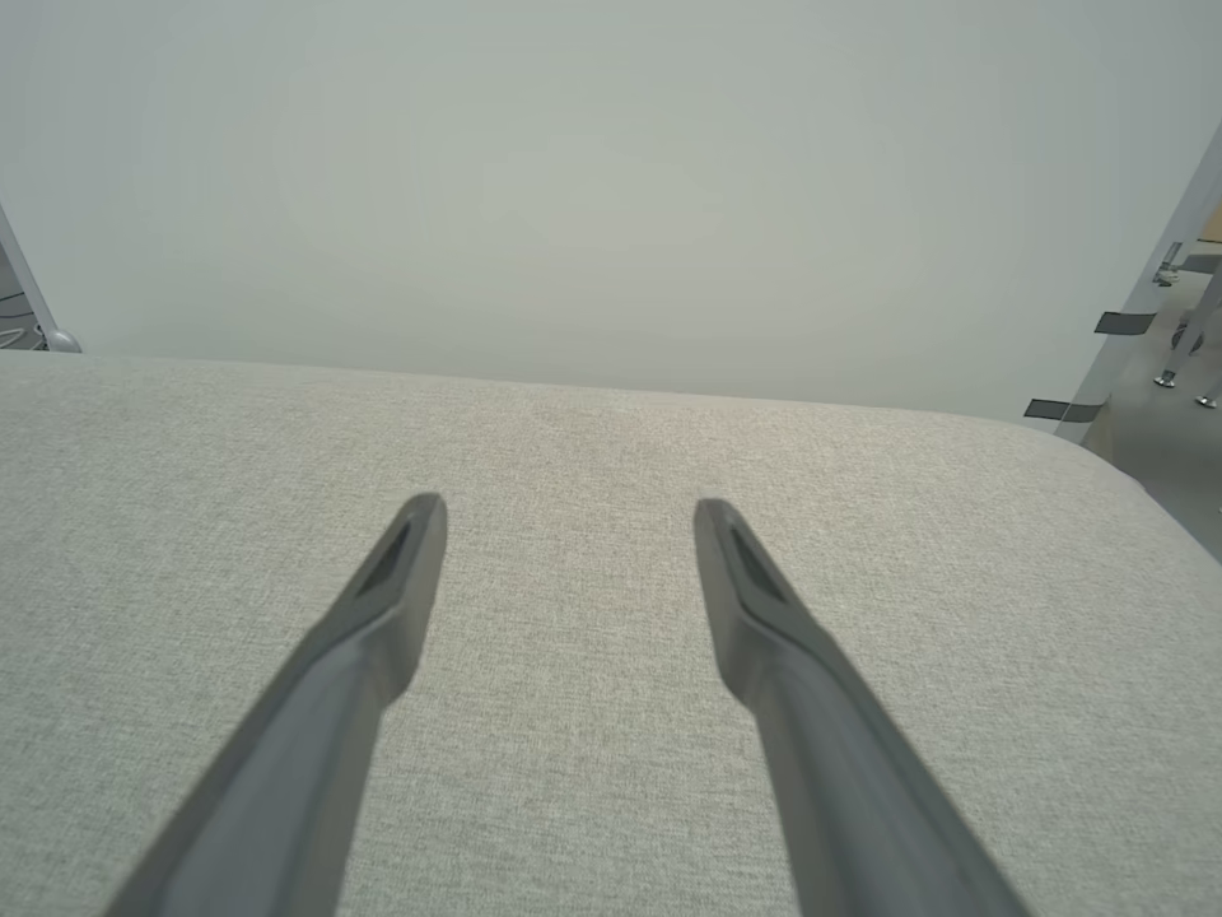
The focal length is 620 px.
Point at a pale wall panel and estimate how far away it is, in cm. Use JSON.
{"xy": [549, 192], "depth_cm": 57.6}
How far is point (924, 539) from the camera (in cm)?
32.8
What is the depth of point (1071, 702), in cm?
25.0
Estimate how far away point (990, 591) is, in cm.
29.9
